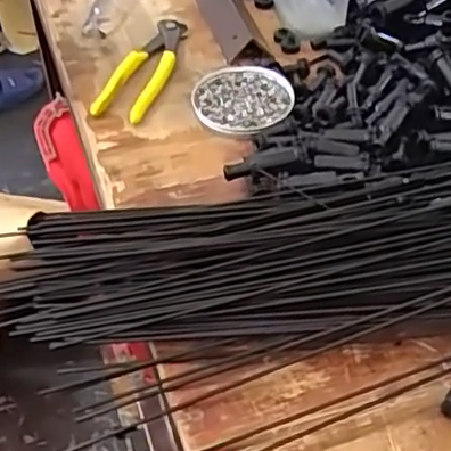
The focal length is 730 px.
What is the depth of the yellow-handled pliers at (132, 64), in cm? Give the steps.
Opposite edges: (163, 19), (97, 117)
Physical size across the line of sight: about 11.4 cm
Size in the image = sqrt((163 - 97)^2 + (117 - 19)^2) = 118 px
Distance from the camera = focal length * physical size / size in the image = 730 * 11.4 / 118 = 70.5 cm
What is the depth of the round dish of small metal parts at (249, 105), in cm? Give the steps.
Opposite edges: (190, 100), (294, 100)
Physical size across the line of sight: about 9.6 cm
Size in the image = 294 - 190 = 104 px
Distance from the camera = focal length * physical size / size in the image = 730 * 9.6 / 104 = 67.4 cm
